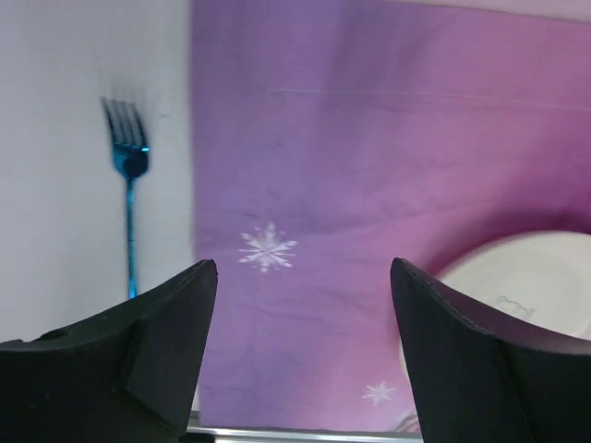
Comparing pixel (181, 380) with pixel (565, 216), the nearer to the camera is pixel (181, 380).
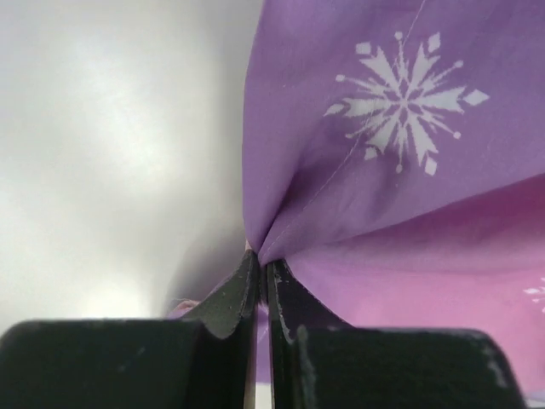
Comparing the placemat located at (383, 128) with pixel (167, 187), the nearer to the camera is the placemat located at (383, 128).
